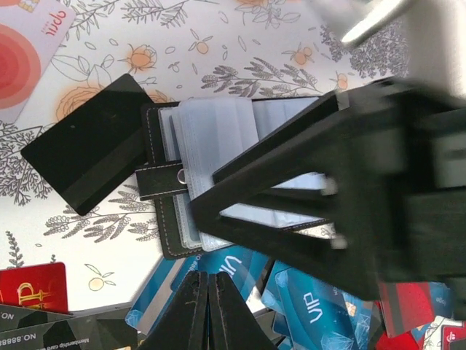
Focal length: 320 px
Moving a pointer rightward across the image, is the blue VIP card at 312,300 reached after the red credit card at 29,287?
yes
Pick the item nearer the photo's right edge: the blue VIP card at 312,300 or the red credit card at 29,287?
the blue VIP card
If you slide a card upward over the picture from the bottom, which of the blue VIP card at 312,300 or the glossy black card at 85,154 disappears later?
the glossy black card
